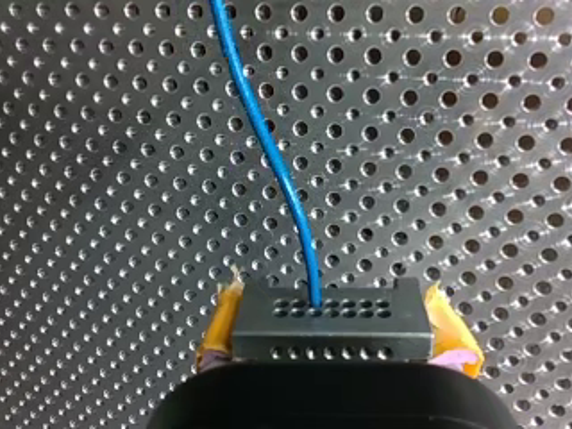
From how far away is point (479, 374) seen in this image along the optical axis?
0.319 meters

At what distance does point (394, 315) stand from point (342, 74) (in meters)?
0.203

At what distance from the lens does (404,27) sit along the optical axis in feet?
0.885

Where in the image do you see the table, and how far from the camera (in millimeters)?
[522, 179], 278 millimeters

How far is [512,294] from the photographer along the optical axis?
29.7 centimetres

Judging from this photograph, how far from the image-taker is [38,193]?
1.264 ft

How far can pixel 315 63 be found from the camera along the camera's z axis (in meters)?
0.291

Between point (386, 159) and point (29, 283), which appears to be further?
point (29, 283)

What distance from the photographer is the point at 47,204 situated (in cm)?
38.6

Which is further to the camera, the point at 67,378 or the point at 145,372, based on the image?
the point at 67,378

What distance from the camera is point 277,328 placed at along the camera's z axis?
109 millimetres

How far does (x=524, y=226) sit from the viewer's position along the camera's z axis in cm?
28.2

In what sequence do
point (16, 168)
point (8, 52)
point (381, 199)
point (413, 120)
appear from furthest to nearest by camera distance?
point (16, 168) > point (8, 52) > point (381, 199) > point (413, 120)

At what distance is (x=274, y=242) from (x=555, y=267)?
0.163 meters

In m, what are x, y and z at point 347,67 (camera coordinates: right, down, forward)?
(0.033, -0.078, 0.286)

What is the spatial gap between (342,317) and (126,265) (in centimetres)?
29.8

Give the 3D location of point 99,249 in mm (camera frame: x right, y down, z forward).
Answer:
(-129, 24, 385)

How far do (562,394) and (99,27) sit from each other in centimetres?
34.7

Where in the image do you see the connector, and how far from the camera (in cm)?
[333, 322], 10.9 cm
